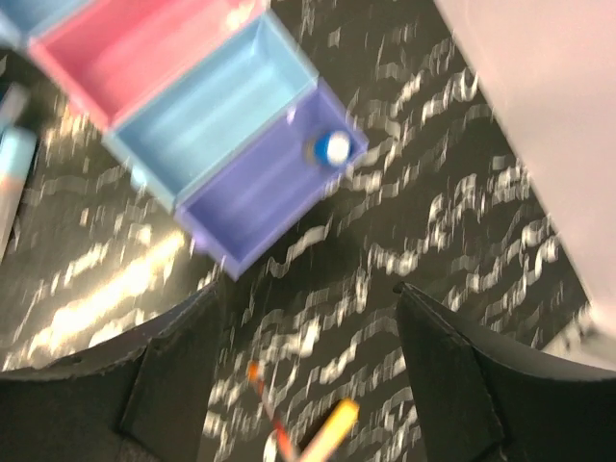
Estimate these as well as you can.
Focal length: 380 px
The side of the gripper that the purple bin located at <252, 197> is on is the left.
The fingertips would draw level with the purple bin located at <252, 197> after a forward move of 20.1 centimetres.
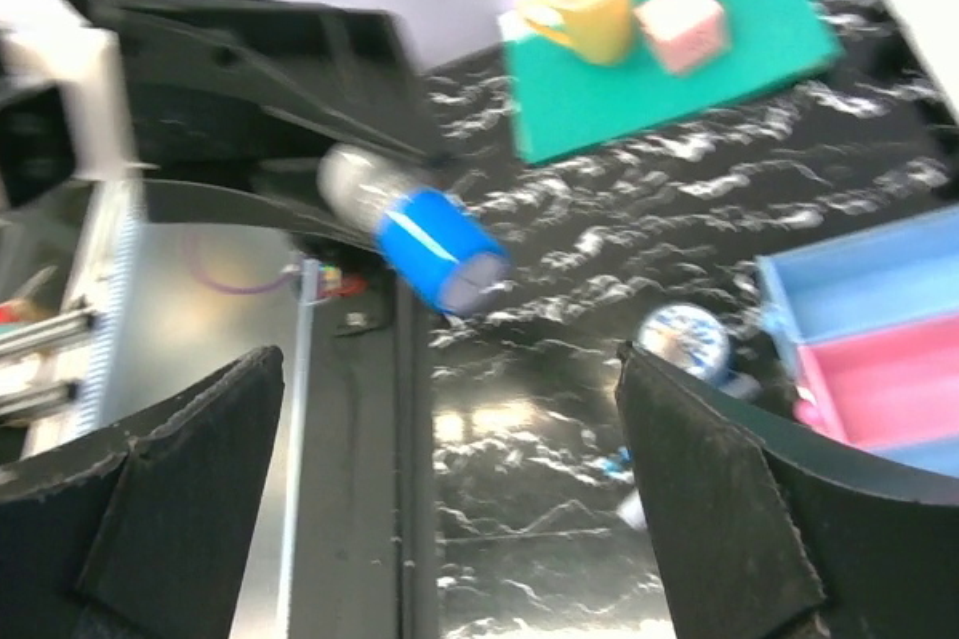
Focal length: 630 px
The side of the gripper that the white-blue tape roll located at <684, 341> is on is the right.
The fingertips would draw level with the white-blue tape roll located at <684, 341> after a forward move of 19.0 centimetres.
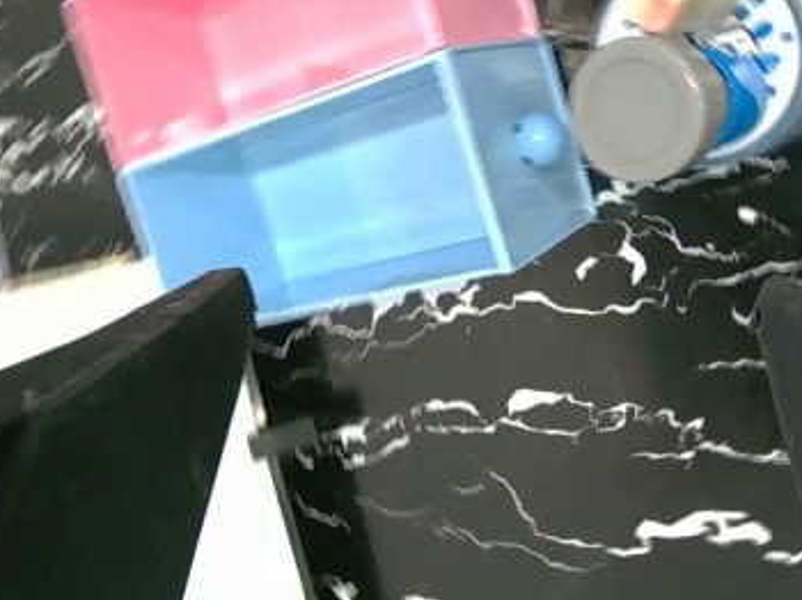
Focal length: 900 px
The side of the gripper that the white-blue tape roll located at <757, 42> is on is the right.
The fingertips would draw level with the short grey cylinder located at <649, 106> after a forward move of 5.8 centimetres.
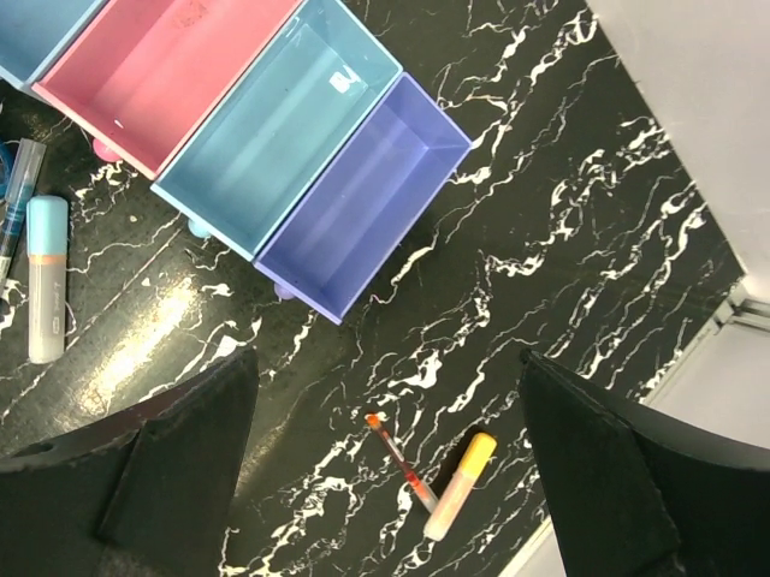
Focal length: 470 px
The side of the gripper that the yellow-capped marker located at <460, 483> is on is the right.
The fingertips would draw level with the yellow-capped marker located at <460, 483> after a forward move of 7.8 centimetres.
